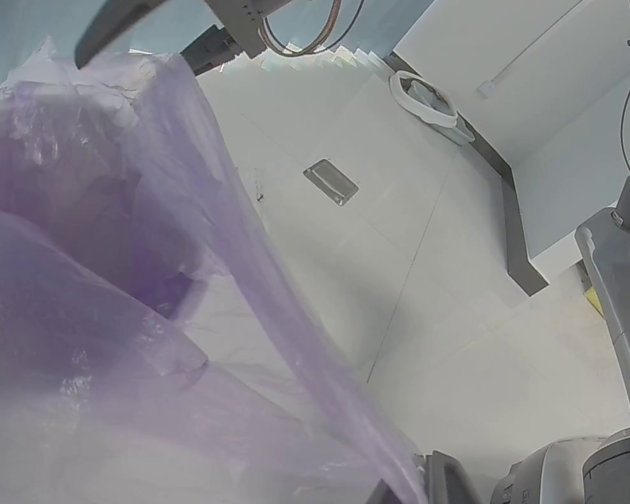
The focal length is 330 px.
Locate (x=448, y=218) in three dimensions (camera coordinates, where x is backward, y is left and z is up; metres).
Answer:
(-1.014, -0.428, 0.115)

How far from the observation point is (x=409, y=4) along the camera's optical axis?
1.402 m

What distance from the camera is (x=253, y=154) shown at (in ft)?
2.303

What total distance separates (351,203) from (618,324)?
62.5 cm

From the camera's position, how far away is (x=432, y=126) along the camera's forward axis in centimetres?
156.2

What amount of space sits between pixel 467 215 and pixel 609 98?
3.950 ft

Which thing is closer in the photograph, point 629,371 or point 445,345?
point 629,371

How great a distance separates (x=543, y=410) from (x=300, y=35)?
1.380 meters

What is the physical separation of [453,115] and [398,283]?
136.3 cm

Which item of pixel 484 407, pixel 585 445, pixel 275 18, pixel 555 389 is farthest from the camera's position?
pixel 275 18

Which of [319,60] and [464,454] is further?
[319,60]

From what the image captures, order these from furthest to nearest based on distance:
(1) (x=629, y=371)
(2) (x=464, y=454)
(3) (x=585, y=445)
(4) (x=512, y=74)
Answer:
(4) (x=512, y=74) > (2) (x=464, y=454) > (3) (x=585, y=445) > (1) (x=629, y=371)

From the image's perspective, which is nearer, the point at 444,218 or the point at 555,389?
the point at 555,389

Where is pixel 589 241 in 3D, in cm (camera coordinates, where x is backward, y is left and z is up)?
(-29.4, -31.2, 2.0)

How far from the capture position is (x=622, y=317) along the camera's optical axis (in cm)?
19.5

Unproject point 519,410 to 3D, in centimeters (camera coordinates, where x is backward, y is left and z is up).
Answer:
(-59.8, -45.4, -36.8)

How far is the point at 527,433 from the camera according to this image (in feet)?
1.844

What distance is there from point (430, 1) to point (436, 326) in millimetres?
1841

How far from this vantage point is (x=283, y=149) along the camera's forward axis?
2.523 feet

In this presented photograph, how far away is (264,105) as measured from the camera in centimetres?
84.3

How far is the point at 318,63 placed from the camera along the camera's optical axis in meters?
1.264

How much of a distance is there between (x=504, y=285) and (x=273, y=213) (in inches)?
30.63

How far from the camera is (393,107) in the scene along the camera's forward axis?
4.697 ft
